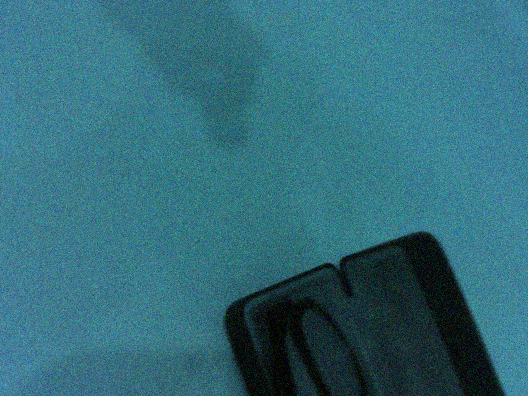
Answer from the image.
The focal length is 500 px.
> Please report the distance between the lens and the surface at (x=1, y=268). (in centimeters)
Roughly 17.6 centimetres
